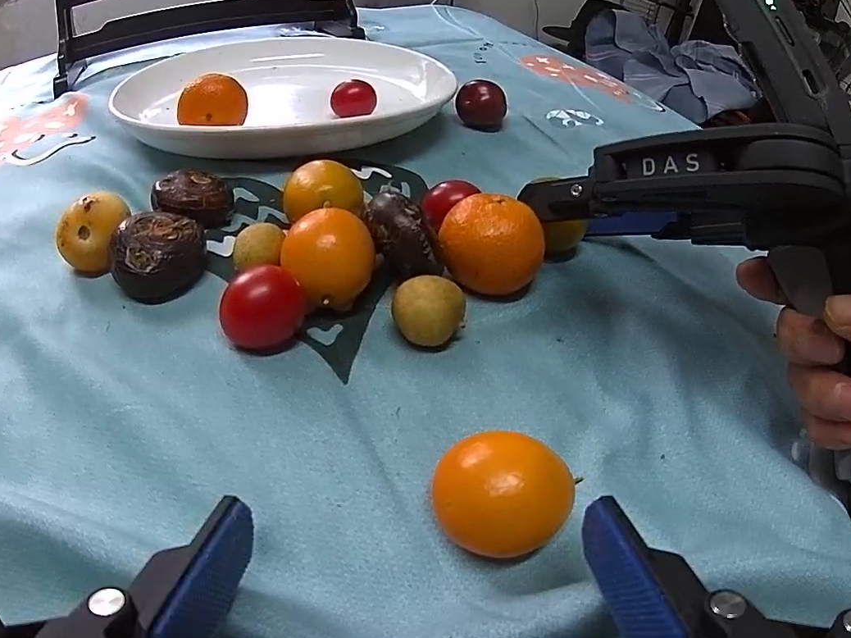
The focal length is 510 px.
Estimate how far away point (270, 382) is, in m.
0.166
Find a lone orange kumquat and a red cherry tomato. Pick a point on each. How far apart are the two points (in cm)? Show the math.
Lone orange kumquat: at (501, 492), depth ≈ 12.1 cm
Red cherry tomato: at (352, 97), depth ≈ 29.7 cm
Offset in the image plane ≈ 21.7 cm
Depth offset = 29.7 − 12.1 = 17.6 cm
Total distance = √(offset in the image plane² + depth offset²) = √(21.7² + 17.6²) = 27.9 cm
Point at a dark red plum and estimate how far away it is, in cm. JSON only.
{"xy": [481, 104], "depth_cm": 33.5}
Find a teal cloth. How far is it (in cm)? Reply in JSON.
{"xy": [6, 421], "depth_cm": 13.8}
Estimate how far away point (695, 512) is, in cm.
14.5
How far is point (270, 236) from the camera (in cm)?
19.3
